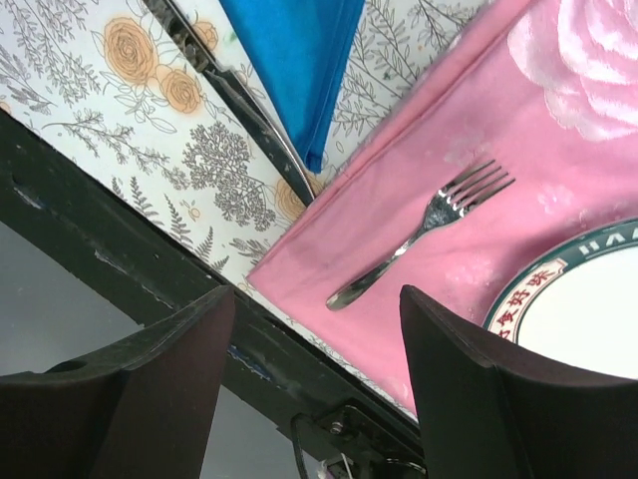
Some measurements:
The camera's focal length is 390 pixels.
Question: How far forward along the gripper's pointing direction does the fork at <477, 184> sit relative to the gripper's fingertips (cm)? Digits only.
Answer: 9.1

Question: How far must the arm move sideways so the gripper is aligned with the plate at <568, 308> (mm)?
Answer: right by 159

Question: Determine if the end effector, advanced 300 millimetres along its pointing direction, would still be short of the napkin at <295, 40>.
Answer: no

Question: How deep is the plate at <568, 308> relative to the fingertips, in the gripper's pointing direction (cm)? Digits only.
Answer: 4.6

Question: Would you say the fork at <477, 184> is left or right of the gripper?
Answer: right

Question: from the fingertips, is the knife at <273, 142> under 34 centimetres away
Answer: yes

